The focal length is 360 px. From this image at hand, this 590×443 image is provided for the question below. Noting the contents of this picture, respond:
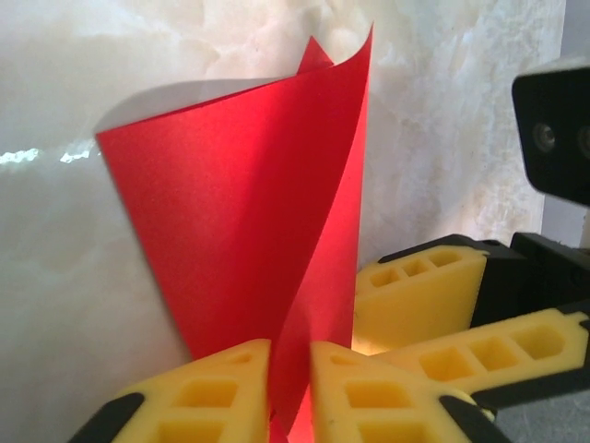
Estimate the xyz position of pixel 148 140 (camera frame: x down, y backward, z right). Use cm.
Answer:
(-1.8, -7.6, -3.0)

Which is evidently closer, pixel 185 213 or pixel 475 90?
pixel 185 213

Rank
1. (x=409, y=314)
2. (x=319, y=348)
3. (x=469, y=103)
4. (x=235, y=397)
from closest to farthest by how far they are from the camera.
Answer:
(x=235, y=397), (x=319, y=348), (x=409, y=314), (x=469, y=103)

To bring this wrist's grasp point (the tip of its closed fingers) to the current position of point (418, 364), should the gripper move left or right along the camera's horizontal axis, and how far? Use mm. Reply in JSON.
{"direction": "right", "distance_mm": 28}

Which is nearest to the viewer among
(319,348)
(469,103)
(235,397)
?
(235,397)

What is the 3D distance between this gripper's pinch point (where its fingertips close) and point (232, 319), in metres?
0.019

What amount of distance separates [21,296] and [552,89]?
0.140 metres

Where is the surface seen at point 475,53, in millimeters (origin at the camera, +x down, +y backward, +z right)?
(-100, -210, 109)

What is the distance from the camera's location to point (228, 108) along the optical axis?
0.089m

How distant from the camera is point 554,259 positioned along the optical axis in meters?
0.106

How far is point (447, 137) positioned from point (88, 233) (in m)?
0.185

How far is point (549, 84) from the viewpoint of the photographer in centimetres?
10.4

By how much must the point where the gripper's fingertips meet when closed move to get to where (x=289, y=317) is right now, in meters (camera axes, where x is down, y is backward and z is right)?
(-0.010, -0.002, -0.001)

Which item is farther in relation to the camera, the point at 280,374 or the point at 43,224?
the point at 280,374

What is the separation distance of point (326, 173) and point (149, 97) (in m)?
0.048

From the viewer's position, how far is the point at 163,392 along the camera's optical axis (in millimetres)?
64

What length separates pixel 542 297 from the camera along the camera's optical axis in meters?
0.111

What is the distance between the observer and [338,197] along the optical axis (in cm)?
10.1

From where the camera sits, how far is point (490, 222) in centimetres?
28.8

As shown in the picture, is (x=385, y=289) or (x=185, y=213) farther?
(x=385, y=289)

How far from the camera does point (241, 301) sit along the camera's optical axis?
0.321 feet

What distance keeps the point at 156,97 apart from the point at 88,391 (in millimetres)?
64

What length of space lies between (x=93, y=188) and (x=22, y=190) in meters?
0.012

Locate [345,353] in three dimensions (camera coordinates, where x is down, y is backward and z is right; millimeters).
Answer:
(29, -81, 13)

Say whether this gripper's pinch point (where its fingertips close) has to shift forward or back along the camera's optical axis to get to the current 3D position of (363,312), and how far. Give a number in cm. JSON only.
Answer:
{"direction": "forward", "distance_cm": 2.6}

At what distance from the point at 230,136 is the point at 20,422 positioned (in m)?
0.073

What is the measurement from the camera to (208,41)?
8.4 centimetres
